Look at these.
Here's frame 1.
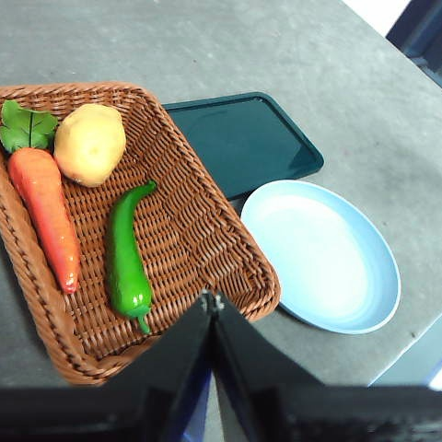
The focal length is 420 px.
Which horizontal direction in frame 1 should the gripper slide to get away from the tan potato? right
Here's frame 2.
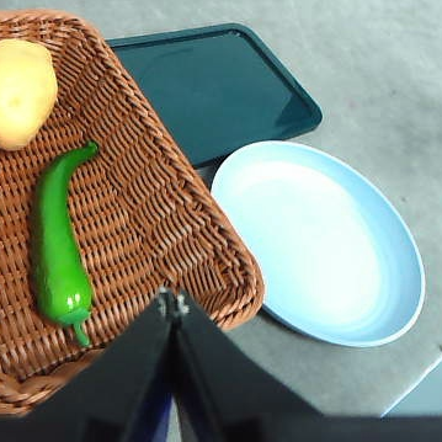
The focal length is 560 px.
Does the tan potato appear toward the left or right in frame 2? left
